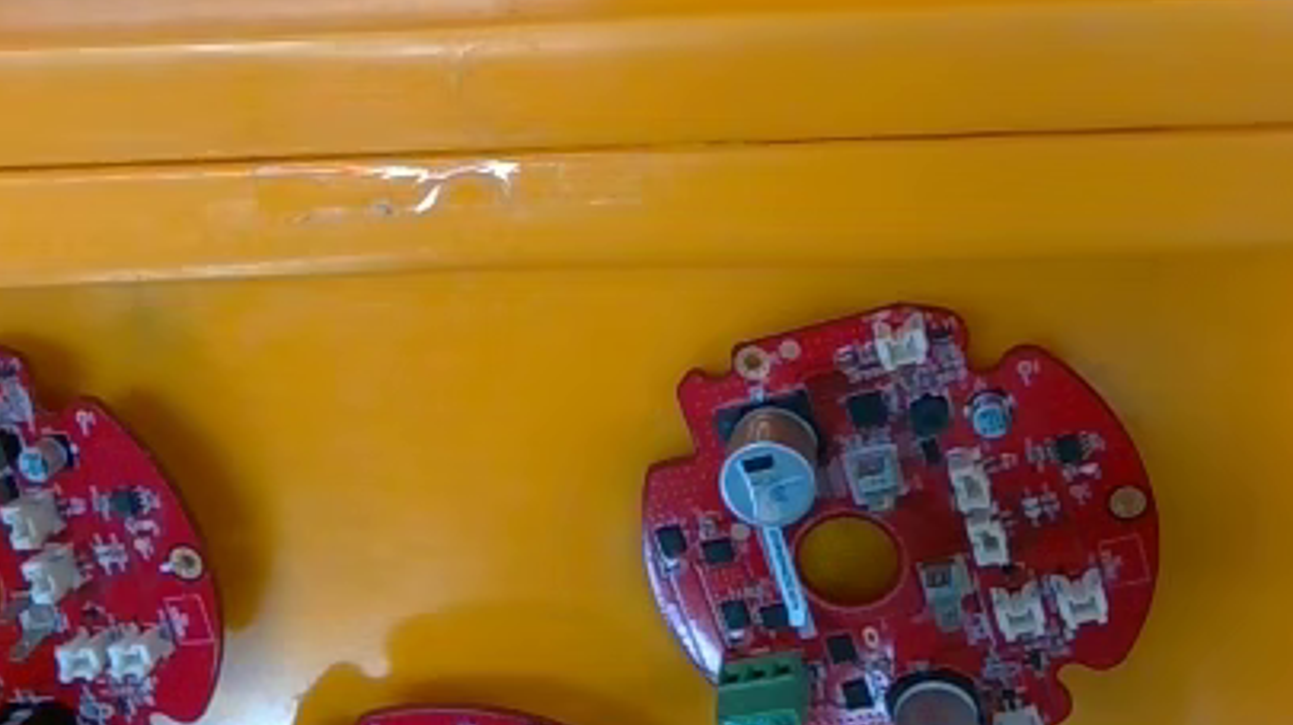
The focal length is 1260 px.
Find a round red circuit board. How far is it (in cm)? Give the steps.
Pixel: (1013, 522)
Edge pixels: (646, 534), (1157, 534)
Span in pixels = 1157 - 646 = 511 px
True span ≈ 9.1 cm
Distance from the camera = focal length · true span / span in pixels = 1260 · 9.1 / 511 = 22.4 cm
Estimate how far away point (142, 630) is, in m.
0.227
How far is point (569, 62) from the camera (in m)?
0.147
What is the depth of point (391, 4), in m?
0.168
